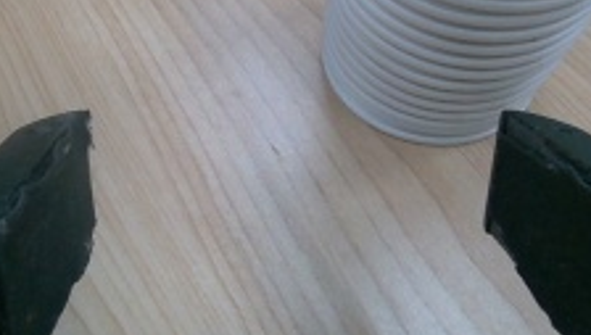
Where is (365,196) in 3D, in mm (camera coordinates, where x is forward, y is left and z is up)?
(178, -21, -8)

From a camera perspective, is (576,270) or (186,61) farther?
(186,61)

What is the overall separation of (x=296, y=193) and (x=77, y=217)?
0.10 meters

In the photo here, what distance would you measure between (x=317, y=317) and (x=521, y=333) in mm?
54

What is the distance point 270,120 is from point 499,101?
0.228ft

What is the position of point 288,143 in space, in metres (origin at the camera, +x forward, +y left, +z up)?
(0.184, 0.003, 0.008)

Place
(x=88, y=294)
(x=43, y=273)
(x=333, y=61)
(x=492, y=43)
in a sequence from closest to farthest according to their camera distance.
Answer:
1. (x=43, y=273)
2. (x=492, y=43)
3. (x=88, y=294)
4. (x=333, y=61)

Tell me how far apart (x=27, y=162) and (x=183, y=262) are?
9.5 centimetres

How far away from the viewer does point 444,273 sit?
169 millimetres

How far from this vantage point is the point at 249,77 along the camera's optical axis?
19.5cm

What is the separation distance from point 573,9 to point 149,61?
0.430 ft

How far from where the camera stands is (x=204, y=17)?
8.09 inches

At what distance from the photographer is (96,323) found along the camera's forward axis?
159 mm

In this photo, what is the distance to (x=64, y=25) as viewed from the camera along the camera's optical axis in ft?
0.67

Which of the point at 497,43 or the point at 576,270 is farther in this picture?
the point at 497,43

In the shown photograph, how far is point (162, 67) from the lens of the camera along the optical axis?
7.71 inches

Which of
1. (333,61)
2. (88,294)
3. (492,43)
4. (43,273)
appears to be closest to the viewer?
(43,273)

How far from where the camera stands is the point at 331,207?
176mm

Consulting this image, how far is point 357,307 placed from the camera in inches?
6.45

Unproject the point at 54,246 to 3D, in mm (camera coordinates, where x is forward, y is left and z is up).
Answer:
(80, 34, -11)

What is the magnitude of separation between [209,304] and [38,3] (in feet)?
0.43

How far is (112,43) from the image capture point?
7.86 inches
